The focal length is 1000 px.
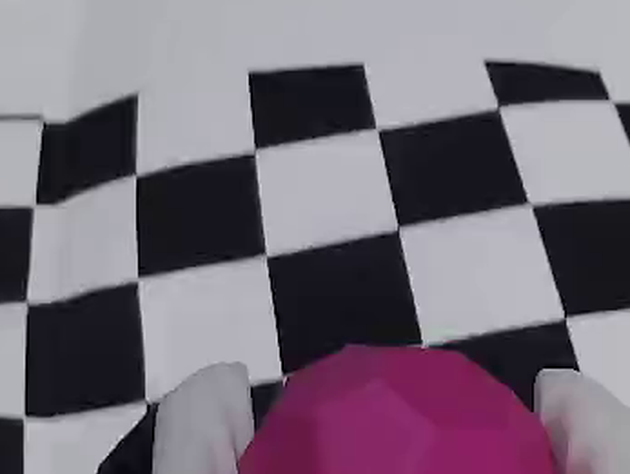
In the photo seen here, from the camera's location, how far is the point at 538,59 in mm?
173

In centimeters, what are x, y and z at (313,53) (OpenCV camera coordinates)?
(-0.1, -3.2, 17.5)

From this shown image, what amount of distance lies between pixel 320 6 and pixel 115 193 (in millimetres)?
55

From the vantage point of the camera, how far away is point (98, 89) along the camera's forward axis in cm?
17.8

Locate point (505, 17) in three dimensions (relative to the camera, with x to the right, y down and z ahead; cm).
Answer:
(3.5, -4.1, 18.1)

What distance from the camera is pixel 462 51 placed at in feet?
0.56

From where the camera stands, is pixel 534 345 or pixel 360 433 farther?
pixel 534 345

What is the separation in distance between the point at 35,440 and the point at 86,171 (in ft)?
0.17

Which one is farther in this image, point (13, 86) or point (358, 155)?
point (13, 86)

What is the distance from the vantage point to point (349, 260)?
0.479 feet

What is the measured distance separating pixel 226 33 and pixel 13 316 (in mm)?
67

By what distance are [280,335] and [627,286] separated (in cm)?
5.0

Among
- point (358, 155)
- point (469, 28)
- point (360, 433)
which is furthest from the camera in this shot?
point (469, 28)

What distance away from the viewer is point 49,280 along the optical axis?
6.02 inches

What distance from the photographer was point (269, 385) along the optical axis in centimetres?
13.6

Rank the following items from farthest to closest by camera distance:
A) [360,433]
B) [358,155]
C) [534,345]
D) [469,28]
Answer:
[469,28]
[358,155]
[534,345]
[360,433]

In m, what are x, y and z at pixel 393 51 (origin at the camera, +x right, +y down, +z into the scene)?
(0.013, -0.033, 0.173)

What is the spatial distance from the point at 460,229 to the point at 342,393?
0.05 m

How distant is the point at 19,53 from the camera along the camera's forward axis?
0.19m

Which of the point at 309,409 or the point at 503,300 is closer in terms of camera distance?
the point at 309,409

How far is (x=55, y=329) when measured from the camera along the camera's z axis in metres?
0.15

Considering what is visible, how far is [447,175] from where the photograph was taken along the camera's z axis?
0.15 metres
